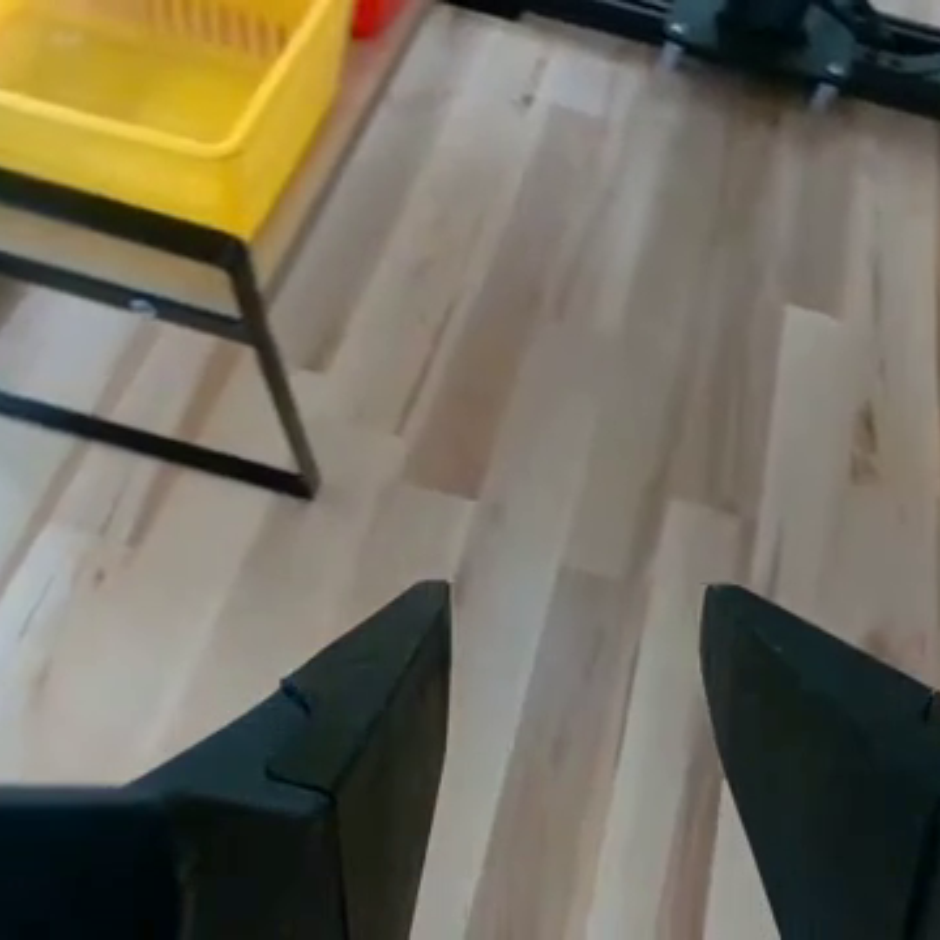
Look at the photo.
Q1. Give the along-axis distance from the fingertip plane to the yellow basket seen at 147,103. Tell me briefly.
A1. 21.7 centimeters.

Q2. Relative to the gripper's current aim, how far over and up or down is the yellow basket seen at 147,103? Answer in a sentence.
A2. Shift it 13.7 centimeters to the left and 7.8 centimeters up.

